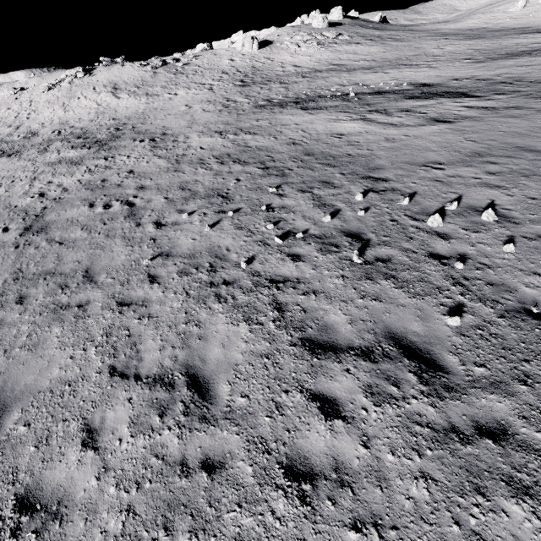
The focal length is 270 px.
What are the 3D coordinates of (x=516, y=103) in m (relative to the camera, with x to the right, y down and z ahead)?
(14.34, -9.72, 15.74)

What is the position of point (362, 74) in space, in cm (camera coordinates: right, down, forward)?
(1076, -2296, 3173)

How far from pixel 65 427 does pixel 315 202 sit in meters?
9.16

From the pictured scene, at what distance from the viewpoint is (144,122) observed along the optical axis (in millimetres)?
26984

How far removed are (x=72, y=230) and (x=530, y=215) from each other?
52.3 ft

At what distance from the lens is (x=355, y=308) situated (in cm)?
598

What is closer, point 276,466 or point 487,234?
point 276,466

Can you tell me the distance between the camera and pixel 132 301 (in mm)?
7258

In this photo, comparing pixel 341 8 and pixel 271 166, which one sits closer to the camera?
pixel 271 166

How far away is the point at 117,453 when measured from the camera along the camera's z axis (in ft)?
14.5

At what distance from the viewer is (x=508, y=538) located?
3.11m

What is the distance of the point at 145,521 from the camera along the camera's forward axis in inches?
146

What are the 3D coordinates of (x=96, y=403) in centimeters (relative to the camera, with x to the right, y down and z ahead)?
(-331, 254, 516)

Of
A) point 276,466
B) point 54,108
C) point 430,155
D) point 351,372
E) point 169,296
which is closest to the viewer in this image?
point 276,466

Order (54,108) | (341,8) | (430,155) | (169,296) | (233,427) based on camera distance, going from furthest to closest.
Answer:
1. (341,8)
2. (54,108)
3. (430,155)
4. (169,296)
5. (233,427)

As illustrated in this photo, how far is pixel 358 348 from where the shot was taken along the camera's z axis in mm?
5234

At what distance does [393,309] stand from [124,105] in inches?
1640

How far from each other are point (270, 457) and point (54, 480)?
136 inches

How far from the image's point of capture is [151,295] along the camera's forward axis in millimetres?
7324

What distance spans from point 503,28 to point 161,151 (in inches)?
2911

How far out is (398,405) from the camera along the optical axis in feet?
14.3

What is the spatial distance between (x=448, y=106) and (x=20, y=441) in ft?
79.3

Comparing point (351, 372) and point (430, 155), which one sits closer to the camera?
point (351, 372)
